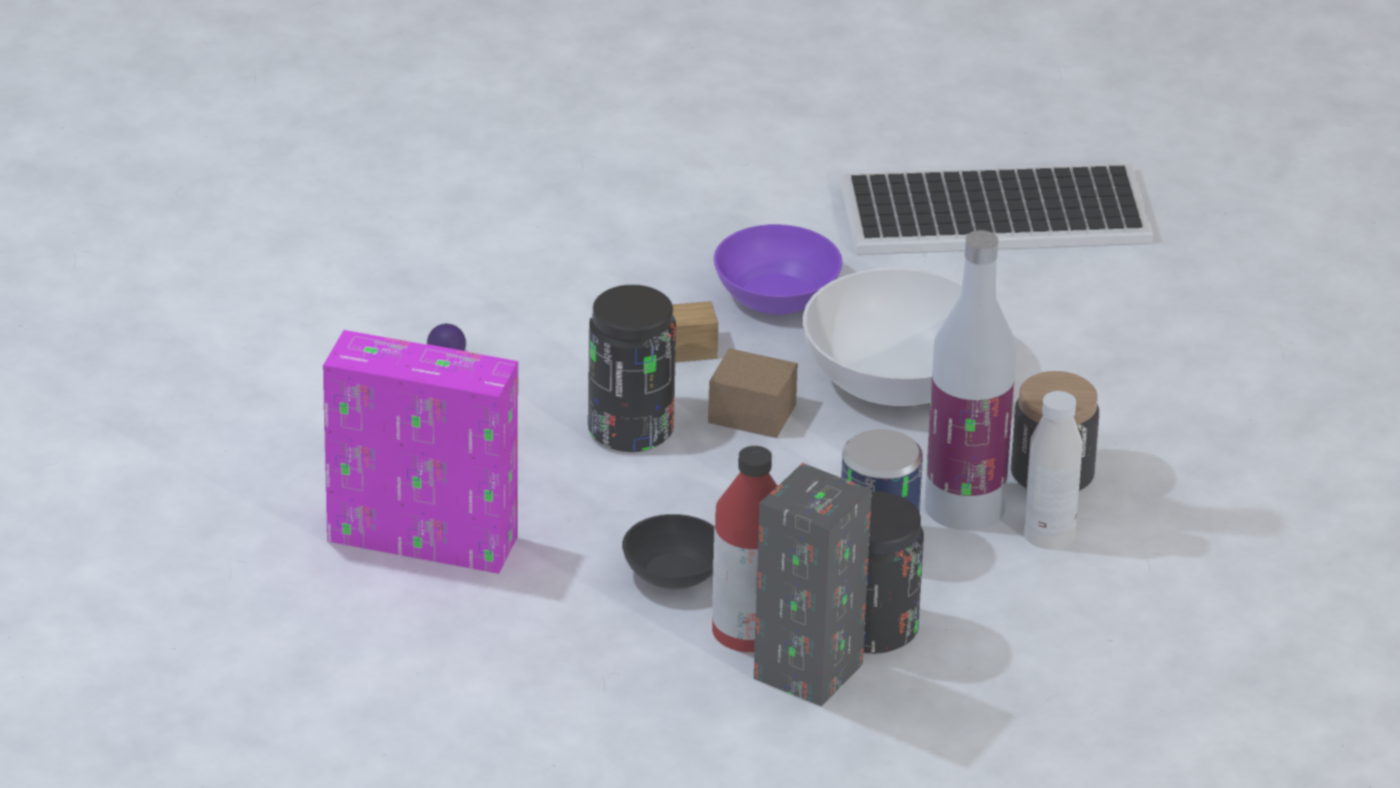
How far is the jar seen at (631, 368) to the box seen at (811, 583)?
0.40 m
Which has the lower depth value, the box seen at (811, 583) or the keyboard seen at (995, 208)?
The box
Camera distance of the spot at pixel (417, 382)?
4.73 m
